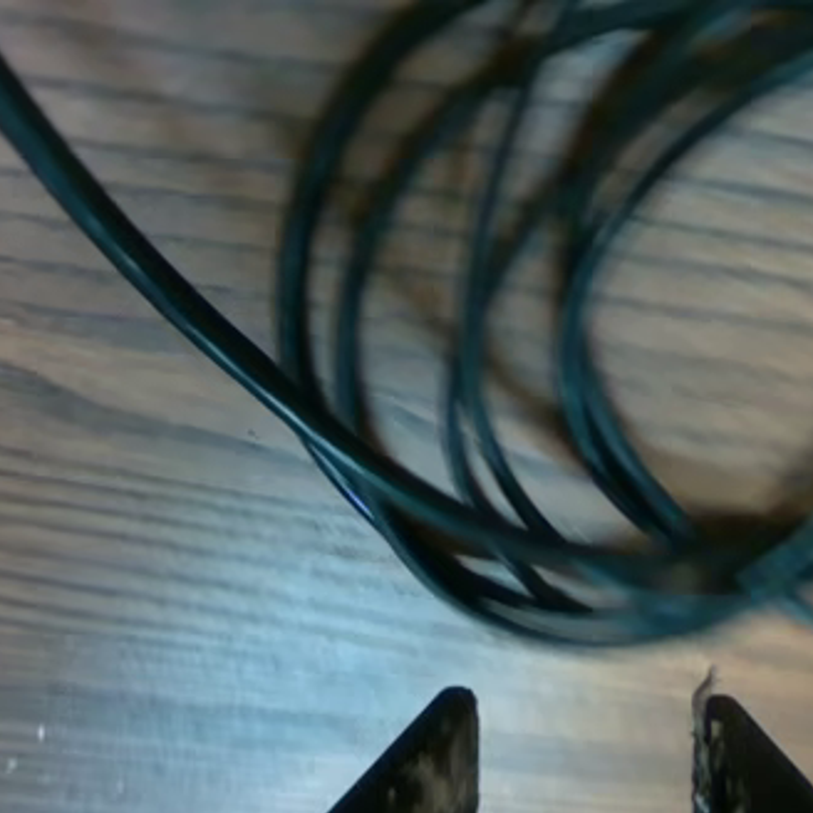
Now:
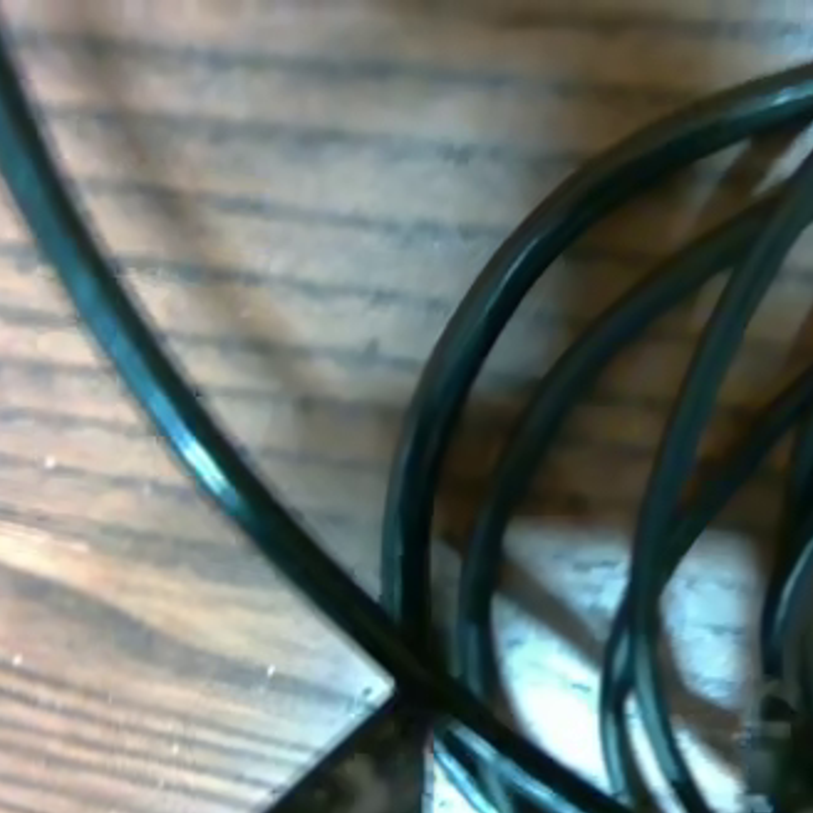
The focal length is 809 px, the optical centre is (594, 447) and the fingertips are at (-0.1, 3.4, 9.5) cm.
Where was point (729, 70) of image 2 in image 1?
out of view
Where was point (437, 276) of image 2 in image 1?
[295, 100]
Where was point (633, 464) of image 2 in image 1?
[444, 241]
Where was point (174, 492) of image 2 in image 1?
[90, 273]
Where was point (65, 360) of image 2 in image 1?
out of view
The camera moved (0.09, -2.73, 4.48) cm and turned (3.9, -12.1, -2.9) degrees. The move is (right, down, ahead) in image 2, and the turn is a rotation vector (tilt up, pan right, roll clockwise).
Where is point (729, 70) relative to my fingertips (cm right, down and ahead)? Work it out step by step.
In image 1: out of view, so can't triangulate
Depth by eye ≈ 7.8 cm
Right of the camera = (x - centre x) * depth / focal length = (729 - 594) * 7.8 / 809 = 1.3 cm
Down from the camera = (y - centre y) * depth / focal length = (70 - 447) * 7.8 / 809 = -3.6 cm
Offset = (right, down, depth) - fingertips = (1.3, -3.6, 7.8) - (-0.1, 3.4, 9.5) = (1.4, -7.0, -1.7) cm
Would closing now pinch that exact spot? no
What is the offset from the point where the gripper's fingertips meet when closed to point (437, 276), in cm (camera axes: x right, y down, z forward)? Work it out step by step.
In image 1: (295, 100)
Lens distortion: small
With the camera's turn undone = (295, 100) rotated by (-3.9, 12.1, 2.9) degrees = (498, 170)
Parallax in y = 170 - 276 = -106 px
Pixels from centre = 170 - 447 = -277 px
Depth = (focal length * move down - pixels from centre * move ahead) / parallax = (809 * (-2.73) - (-277) * 4.48) / (-106) = (-2208.57 - (-1240.96)) / (-106) = -967.61 / (-106) = 9.1 cm
Right of the camera = (x - centre x) * depth / focal length = (437 - 594) * 9.1 / 809 = -1.8 cm
Down from the camera = (y - centre y) * depth / focal length = (276 - 447) * 9.1 / 809 = -1.9 cm
Offset = (right, down, depth) - fingertips = (-1.8, -1.9, 9.1) - (-0.1, 3.4, 9.5) = (-1.7, -5.3, -0.4) cm
Would closing now pinch that exact spot? no
